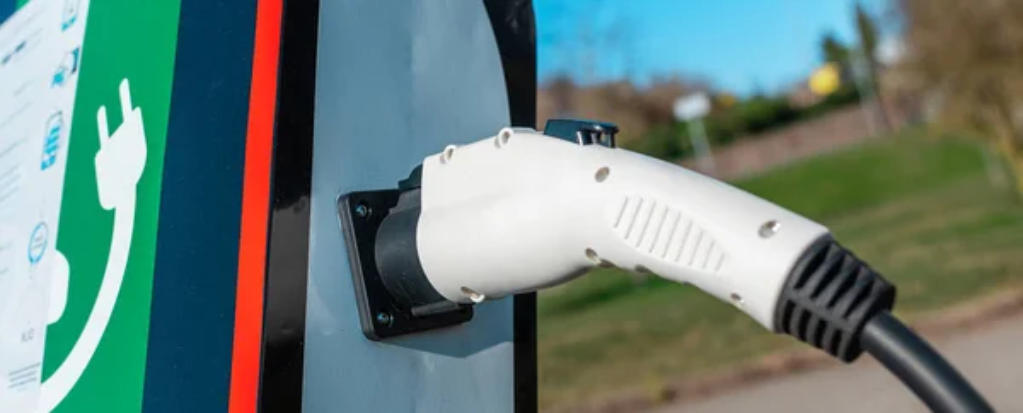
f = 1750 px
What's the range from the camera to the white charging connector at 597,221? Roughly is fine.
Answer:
Roughly 82 centimetres.
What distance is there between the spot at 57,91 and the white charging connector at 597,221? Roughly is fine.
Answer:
Roughly 41 centimetres.
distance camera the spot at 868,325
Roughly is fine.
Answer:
Roughly 75 centimetres.
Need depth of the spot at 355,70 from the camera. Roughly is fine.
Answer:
Roughly 91 centimetres.
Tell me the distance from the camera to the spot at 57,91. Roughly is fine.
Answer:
Roughly 108 centimetres.
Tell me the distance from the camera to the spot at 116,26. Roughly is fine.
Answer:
Roughly 103 centimetres.
